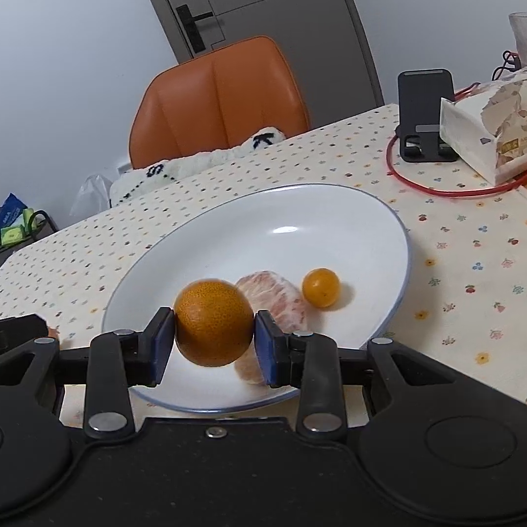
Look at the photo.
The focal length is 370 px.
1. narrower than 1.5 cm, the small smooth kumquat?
No.
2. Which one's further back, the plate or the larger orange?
Between the plate and the larger orange, the greater distance from the camera belongs to the plate.
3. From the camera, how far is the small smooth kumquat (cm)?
Seen from the camera, the small smooth kumquat lies at a depth of 20.9 cm.
